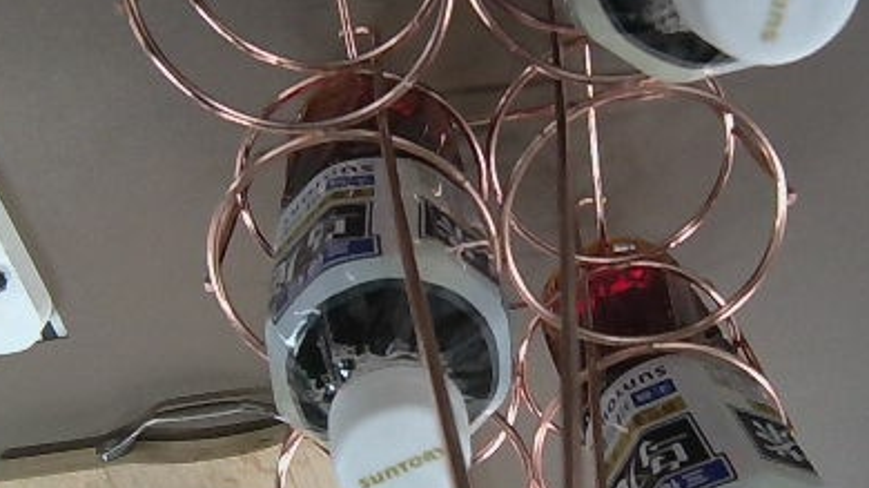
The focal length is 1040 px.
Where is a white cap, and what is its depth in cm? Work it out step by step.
Location: (386, 437)
Opposite edges: (332, 457), (440, 431)
Apparent size = sqrt((440 - 332)^2 + (457 - 431)^2) = 111 px
Real size ≈ 2.7 cm
Distance from the camera = focal length * real size / apparent size = 1040 * 2.7 / 111 = 25.3 cm
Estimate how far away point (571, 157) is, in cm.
43.6
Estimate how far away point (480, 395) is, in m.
0.28
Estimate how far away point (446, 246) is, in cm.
29.5
